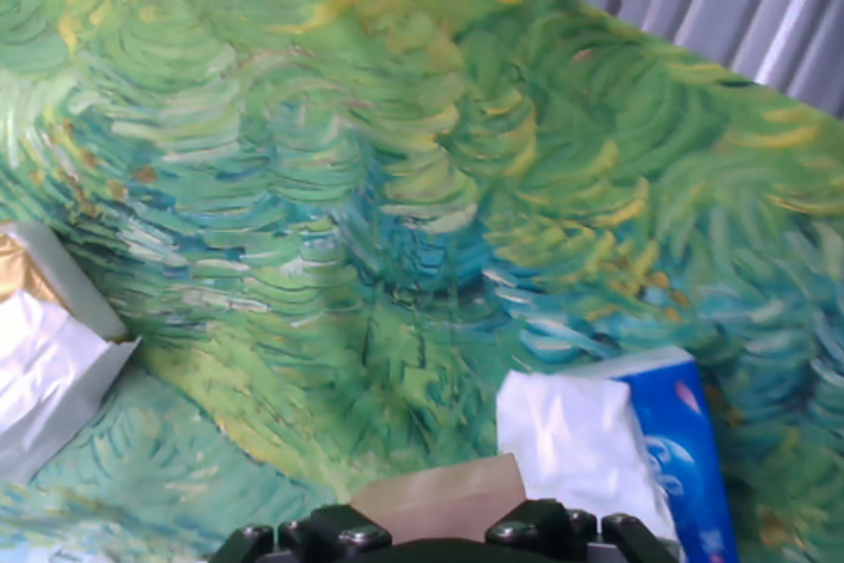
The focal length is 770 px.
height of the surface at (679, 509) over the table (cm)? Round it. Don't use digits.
Three centimetres.
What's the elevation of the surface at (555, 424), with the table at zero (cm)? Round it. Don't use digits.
Four centimetres.
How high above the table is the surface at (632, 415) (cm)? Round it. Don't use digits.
Four centimetres.
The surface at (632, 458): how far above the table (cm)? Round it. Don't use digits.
Five centimetres.
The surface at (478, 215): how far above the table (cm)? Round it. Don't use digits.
Zero centimetres.
